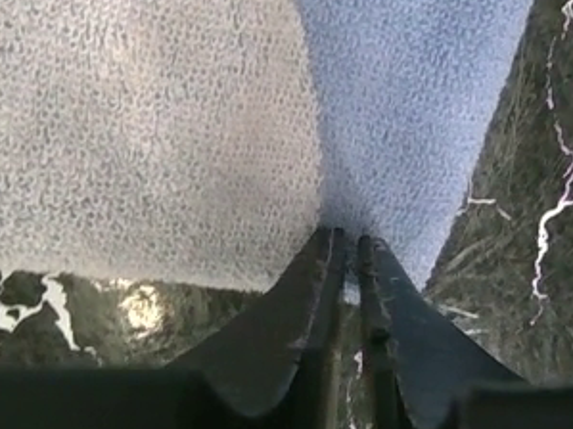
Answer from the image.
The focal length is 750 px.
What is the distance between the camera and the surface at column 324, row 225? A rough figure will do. Around 154 millimeters.
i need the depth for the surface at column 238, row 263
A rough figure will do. The surface at column 238, row 263 sits about 155 millimeters away.
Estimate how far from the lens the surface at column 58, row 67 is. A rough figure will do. Roughly 132 millimeters from the viewpoint.
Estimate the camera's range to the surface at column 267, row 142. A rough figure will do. 144 millimeters from the camera.
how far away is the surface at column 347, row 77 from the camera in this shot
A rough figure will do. Roughly 138 millimeters.
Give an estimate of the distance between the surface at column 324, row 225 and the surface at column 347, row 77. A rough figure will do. Estimated: 32 millimeters.
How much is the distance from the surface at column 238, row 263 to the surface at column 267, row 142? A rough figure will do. Looks like 27 millimeters.
